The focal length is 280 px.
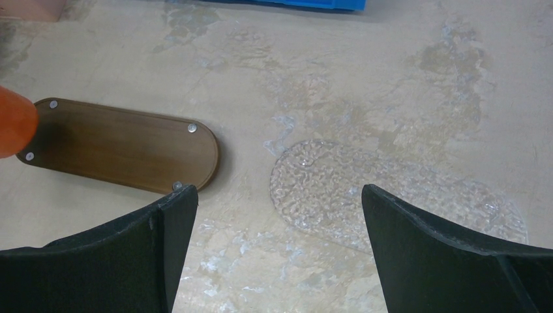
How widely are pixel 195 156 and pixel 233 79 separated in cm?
12.8

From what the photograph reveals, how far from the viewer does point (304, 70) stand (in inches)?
15.48

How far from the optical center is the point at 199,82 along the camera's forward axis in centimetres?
41.0

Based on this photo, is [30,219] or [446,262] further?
[30,219]

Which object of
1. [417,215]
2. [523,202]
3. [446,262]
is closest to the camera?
[446,262]

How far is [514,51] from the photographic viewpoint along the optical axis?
1.192 feet

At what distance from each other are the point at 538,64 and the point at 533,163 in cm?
13.2

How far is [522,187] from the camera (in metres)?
0.32

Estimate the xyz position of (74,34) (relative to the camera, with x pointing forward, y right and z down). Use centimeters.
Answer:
(46.2, -34.3, -21.0)

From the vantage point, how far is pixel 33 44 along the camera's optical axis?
46.8cm

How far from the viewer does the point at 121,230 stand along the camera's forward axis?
8.5cm

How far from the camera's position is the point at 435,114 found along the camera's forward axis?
356 millimetres

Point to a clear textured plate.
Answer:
[339,186]

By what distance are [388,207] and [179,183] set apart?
289 mm

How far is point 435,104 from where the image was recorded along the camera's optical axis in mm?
359

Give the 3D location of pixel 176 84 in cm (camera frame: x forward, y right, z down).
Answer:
(41.4, -15.5, -11.3)

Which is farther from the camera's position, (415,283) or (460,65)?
(460,65)

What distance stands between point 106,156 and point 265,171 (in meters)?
0.21
